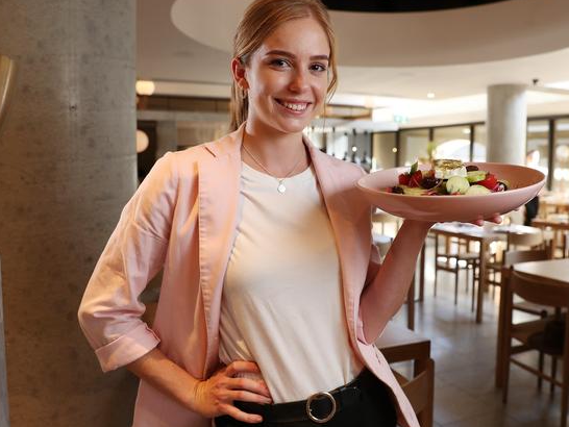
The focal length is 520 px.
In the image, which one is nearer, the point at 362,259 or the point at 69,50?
the point at 362,259

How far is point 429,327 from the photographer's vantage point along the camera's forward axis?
489 centimetres

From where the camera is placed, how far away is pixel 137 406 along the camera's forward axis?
1149mm

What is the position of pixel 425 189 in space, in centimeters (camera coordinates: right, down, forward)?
(31, -5, 114)

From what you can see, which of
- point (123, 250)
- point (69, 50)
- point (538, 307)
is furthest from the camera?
point (538, 307)

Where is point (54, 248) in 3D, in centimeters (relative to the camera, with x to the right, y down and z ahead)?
(-69, 10, 155)

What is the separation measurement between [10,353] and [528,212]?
8181 millimetres

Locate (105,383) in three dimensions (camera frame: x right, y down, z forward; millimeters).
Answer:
(-579, 552, 1694)

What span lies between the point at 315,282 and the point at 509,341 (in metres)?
2.83

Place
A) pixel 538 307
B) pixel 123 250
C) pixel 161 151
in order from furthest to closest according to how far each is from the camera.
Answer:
pixel 161 151
pixel 538 307
pixel 123 250

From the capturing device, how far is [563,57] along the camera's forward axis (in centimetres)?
649

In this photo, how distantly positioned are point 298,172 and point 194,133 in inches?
447

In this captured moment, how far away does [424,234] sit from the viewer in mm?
1134

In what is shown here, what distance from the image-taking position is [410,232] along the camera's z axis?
1128 mm

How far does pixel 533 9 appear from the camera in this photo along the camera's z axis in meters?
5.42

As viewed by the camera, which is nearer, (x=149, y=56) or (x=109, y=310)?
(x=109, y=310)

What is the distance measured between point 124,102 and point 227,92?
9.33 meters

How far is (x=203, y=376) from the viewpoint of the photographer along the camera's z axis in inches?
42.9

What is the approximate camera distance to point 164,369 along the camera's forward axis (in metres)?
1.08

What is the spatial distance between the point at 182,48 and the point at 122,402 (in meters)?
5.02

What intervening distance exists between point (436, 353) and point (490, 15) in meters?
3.82

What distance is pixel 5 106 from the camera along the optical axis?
2.20 feet

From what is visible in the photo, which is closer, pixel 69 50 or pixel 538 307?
pixel 69 50
